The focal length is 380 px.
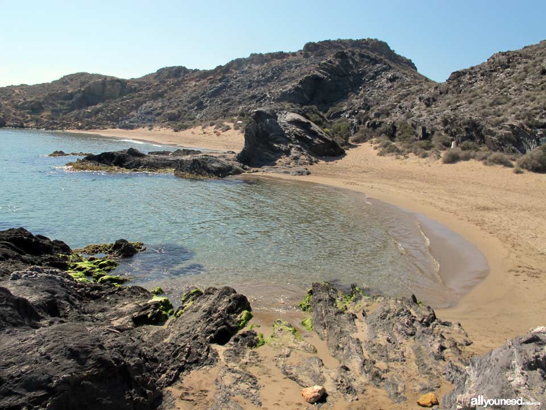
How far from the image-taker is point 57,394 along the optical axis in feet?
12.2

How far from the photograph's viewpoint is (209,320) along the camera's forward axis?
648 centimetres

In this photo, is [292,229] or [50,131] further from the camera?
[50,131]

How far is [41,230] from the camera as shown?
1260 cm

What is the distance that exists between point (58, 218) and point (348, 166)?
2059 cm

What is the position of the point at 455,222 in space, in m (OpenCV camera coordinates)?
(7.44, 0.73, 15.40)

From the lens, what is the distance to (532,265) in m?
10.7

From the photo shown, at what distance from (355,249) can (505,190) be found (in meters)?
12.3

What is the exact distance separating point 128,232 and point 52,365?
9.72m

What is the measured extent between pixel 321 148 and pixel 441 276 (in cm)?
2208

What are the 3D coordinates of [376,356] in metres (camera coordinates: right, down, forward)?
(1.59, 2.33, 5.79)

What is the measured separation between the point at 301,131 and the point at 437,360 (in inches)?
1066

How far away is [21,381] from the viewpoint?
3629 millimetres

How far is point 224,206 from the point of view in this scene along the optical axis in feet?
56.6

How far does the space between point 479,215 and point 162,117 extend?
62542 mm

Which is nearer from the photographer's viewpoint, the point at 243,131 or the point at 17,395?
the point at 17,395

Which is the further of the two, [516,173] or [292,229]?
[516,173]

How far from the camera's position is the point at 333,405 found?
15.6 feet

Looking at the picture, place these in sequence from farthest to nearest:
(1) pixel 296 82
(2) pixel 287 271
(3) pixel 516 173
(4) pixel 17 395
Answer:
(1) pixel 296 82 > (3) pixel 516 173 > (2) pixel 287 271 > (4) pixel 17 395

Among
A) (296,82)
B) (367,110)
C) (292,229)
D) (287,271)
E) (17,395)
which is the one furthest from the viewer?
(296,82)

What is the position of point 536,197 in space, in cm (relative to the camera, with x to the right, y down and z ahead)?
(1254, -37, 1794)

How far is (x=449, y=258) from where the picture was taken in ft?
38.7

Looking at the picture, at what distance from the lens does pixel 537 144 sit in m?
23.4
